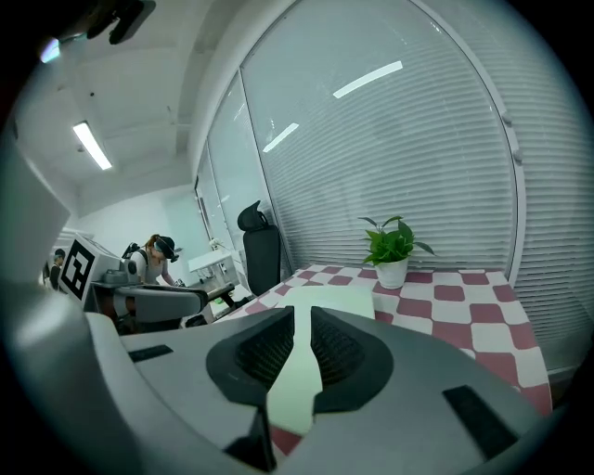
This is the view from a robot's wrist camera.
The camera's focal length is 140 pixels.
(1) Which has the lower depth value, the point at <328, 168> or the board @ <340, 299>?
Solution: The board @ <340, 299>, by the look of it.
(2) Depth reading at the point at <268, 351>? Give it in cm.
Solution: It's roughly 7.1 centimetres from the lens.
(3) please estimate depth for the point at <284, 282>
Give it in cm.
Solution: Estimated at 62.6 centimetres.
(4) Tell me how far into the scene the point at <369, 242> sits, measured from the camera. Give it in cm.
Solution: Depth: 53.1 centimetres.
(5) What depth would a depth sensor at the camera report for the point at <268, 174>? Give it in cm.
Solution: I'd estimate 83.7 centimetres.
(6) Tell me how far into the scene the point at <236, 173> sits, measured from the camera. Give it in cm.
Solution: The camera is 112.3 centimetres from the point at <236, 173>.
